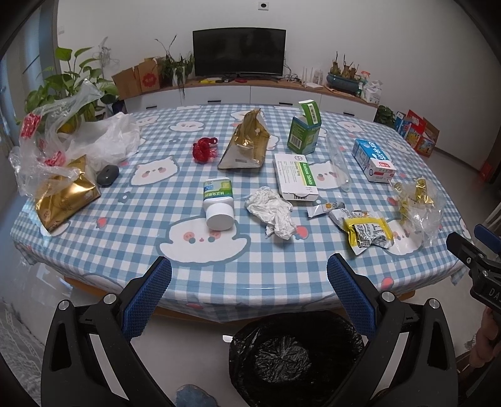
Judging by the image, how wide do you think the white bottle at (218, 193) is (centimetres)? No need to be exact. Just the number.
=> 4
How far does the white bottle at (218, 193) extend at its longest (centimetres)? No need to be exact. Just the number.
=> 7
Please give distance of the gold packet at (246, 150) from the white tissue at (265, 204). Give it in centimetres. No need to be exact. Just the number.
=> 10
